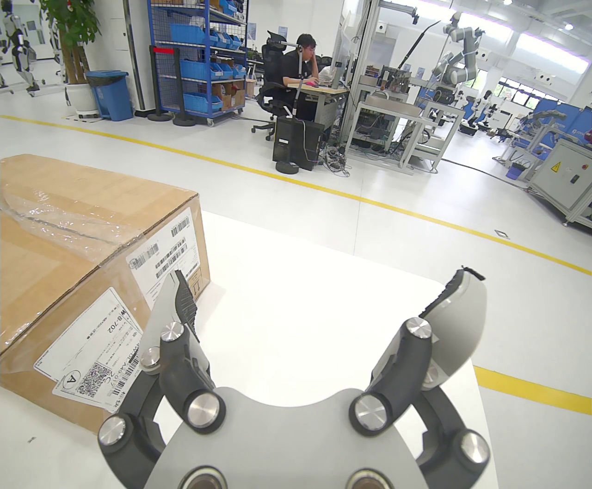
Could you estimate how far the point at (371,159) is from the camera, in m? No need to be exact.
Close to 2.80 m.
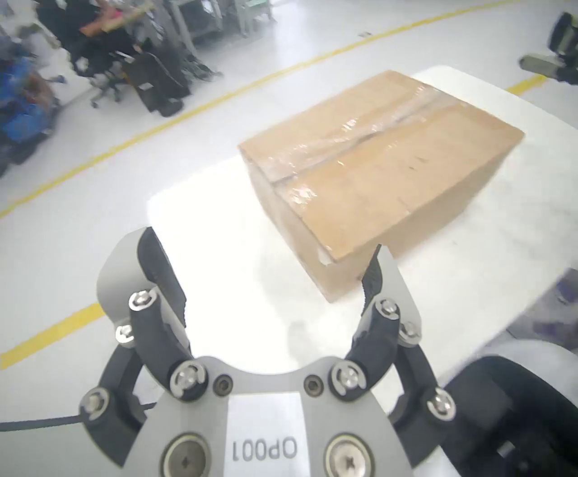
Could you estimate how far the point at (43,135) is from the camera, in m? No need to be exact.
Close to 2.35 m.
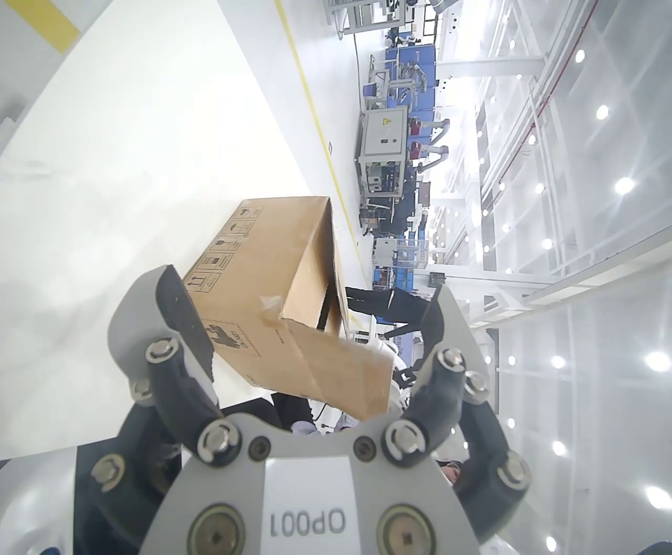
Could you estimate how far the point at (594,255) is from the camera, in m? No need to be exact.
Close to 4.22 m.
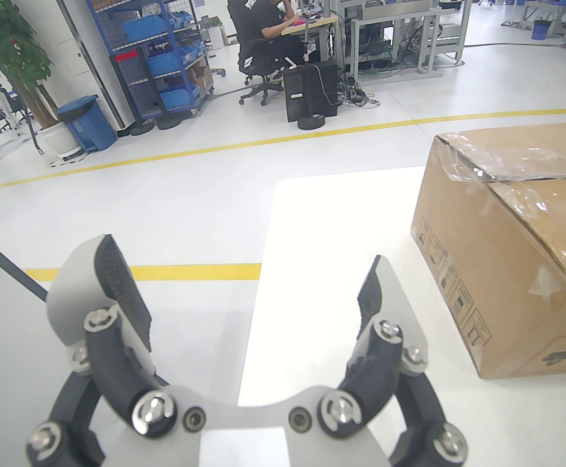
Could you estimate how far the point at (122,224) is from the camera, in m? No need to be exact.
Close to 1.65 m.
